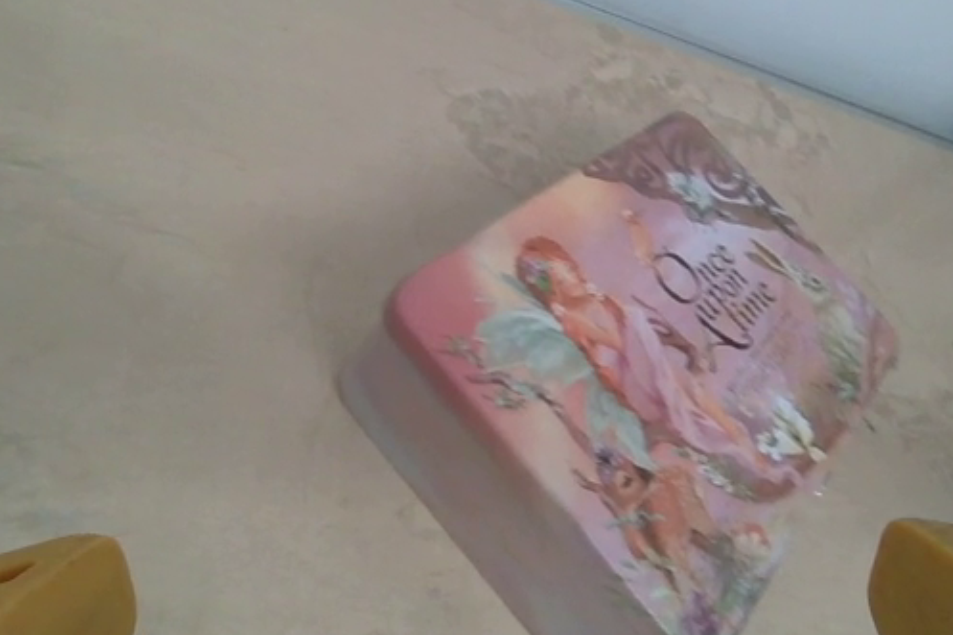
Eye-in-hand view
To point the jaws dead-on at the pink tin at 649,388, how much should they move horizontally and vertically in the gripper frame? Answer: right: 6.5 cm; down: 10.2 cm
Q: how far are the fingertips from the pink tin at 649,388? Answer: 22.7 cm
